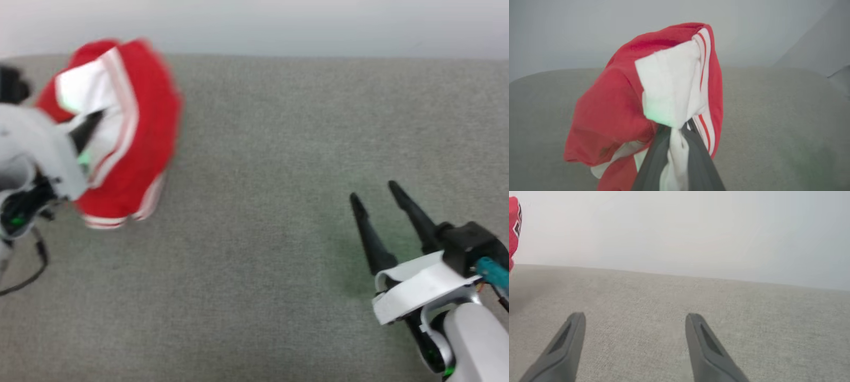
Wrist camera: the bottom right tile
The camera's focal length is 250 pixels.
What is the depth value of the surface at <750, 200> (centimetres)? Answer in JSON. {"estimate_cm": 47.8}
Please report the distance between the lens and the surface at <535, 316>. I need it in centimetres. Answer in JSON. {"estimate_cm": 30.2}
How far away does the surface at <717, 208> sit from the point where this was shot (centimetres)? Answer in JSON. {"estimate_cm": 49.8}
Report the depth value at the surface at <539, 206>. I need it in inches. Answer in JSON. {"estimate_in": 22.8}
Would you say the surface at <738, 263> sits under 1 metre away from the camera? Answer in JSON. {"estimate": true}
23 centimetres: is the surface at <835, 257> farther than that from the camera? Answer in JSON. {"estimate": true}
